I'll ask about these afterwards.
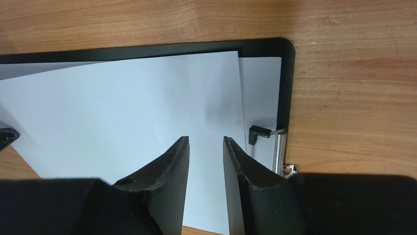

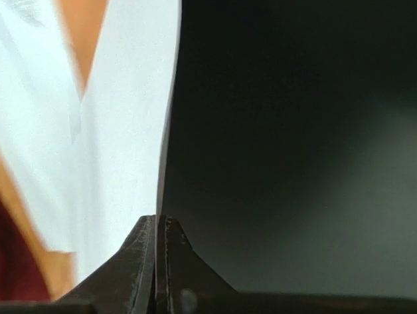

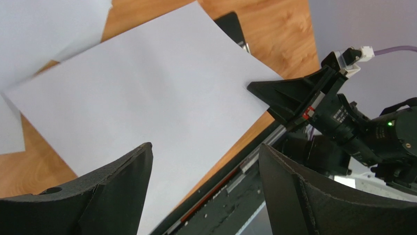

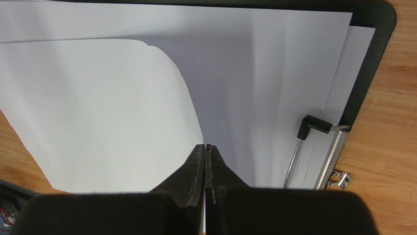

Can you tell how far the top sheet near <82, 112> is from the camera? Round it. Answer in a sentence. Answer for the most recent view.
The top sheet near <82, 112> sits about 9 in away.
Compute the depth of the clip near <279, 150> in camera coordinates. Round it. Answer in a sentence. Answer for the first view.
I'd say 7 in.
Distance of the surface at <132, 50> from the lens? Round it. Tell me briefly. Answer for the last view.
7 in.
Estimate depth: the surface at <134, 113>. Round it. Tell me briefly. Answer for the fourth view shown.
8 in or so.
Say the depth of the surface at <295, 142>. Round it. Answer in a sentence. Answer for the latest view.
I'd say 6 in.
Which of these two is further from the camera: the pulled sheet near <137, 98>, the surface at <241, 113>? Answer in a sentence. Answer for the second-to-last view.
The surface at <241, 113> is further.
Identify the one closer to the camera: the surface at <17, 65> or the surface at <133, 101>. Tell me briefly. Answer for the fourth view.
The surface at <133, 101>.
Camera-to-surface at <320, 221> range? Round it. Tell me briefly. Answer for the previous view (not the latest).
Roughly 3 in.
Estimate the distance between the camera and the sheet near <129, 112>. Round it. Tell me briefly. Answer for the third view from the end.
Looks like 12 in.
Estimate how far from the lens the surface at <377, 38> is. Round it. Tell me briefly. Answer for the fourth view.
About 5 in.
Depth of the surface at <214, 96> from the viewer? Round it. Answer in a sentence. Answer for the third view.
I'd say 17 in.
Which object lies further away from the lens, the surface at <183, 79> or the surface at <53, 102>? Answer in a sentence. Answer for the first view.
The surface at <53, 102> is more distant.
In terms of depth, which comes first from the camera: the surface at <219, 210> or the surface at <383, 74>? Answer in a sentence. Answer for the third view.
The surface at <219, 210> is nearer the lens.
